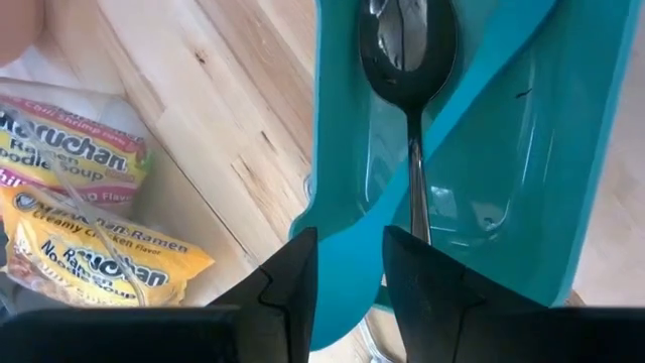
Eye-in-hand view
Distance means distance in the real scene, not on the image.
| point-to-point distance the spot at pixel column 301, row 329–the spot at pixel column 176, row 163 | 22.1 cm |
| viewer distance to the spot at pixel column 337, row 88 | 15.3 cm |
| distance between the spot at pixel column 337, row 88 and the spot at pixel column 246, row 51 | 8.6 cm |
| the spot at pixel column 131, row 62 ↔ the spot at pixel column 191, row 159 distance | 9.7 cm |
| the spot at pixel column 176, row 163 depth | 25.8 cm |
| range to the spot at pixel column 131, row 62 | 26.0 cm |
